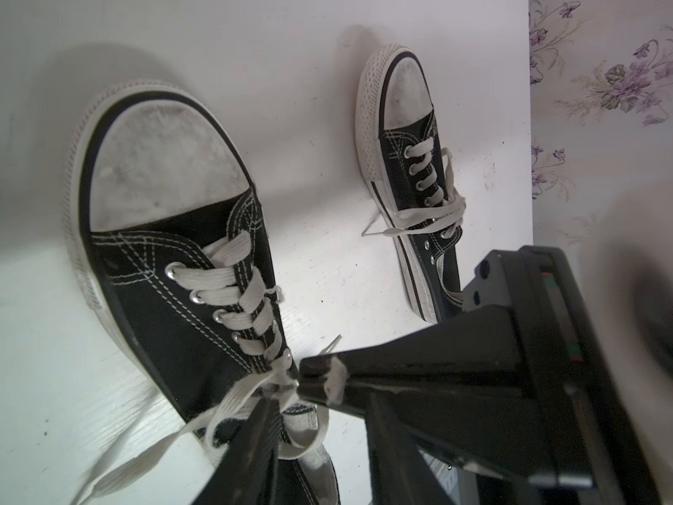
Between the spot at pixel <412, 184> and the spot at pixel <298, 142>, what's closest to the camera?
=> spot at pixel <298, 142>
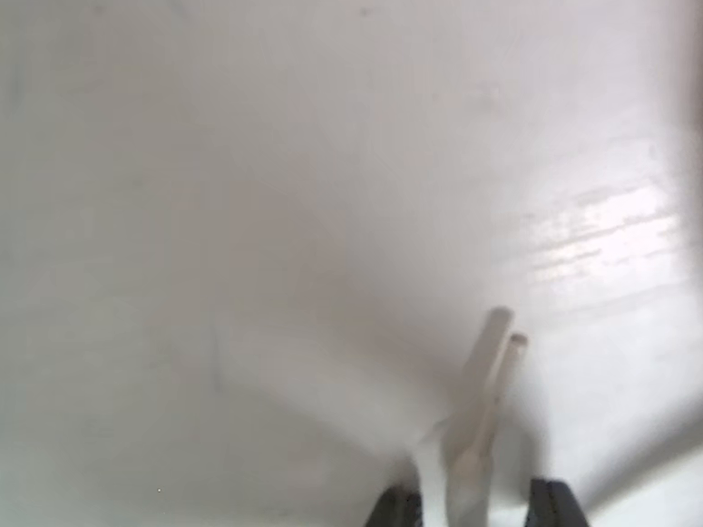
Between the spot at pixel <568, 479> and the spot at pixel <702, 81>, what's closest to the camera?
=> spot at pixel <702, 81>
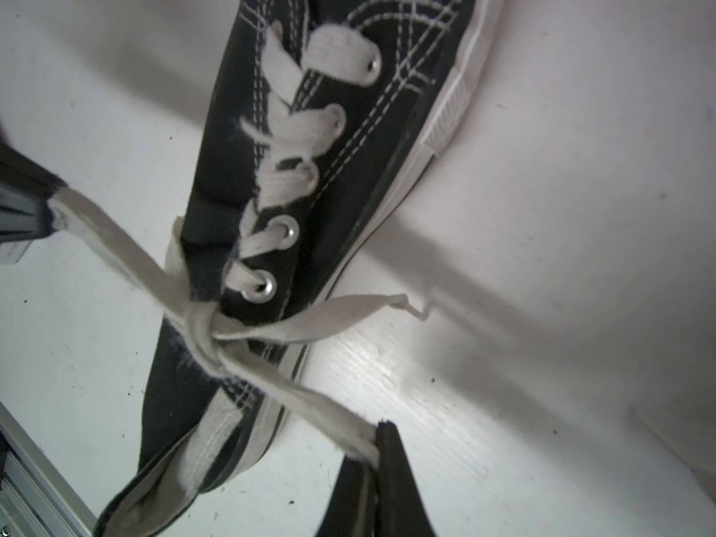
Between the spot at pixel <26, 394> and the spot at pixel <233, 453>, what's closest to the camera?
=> spot at pixel <233, 453>
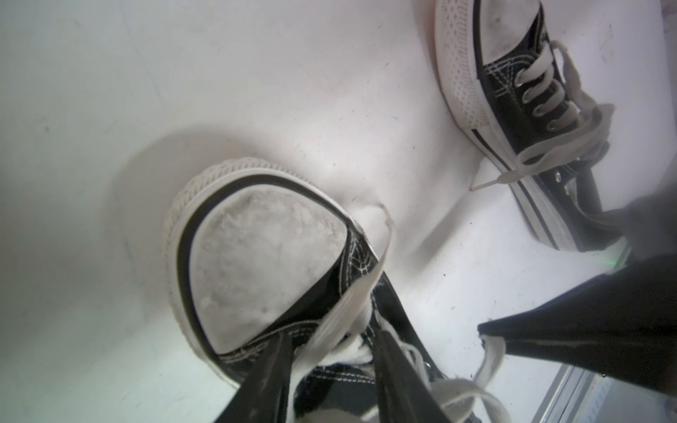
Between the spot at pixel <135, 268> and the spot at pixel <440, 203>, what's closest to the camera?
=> spot at pixel <135, 268>
